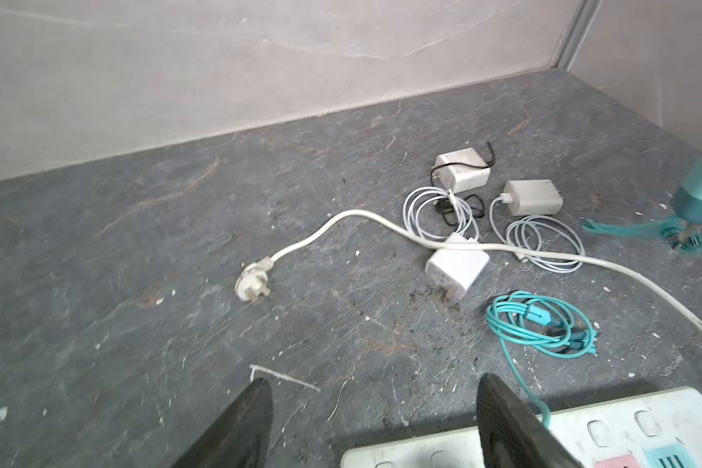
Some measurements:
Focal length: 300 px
Operator: Would the white power strip get closer to the centre if the camera's view shifted right?
Robot: yes
Operator: If a robot asked for the rightmost of the white power strip and the white charger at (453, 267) picked the white power strip, did it make a mistake?
Robot: no
